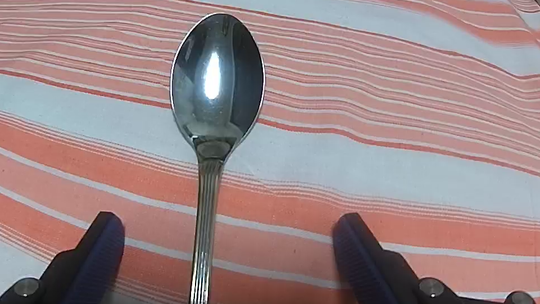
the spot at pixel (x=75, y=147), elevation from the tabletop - 0.000 m.
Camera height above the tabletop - 0.115 m.
